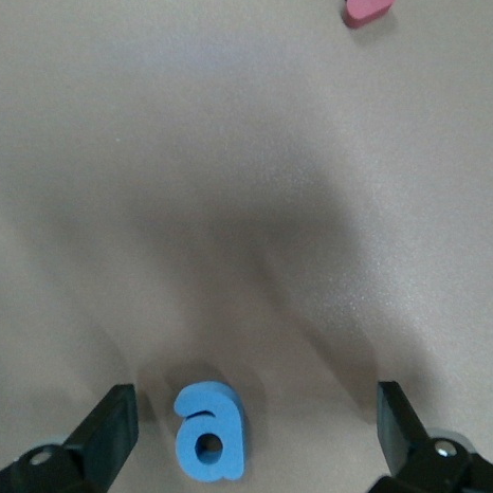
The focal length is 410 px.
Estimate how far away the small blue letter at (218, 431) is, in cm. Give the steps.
Real span ≈ 2.2 cm
Edges: (178, 433), (242, 430)
Span in the image = √((242 - 178)² + (433 - 430)²) = 64 px
Depth = focal length · real span / span in the image = 410 · 2.2 / 64 = 14.1 cm
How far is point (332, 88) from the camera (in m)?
0.145
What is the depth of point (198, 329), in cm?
14.8
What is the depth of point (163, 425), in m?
0.150
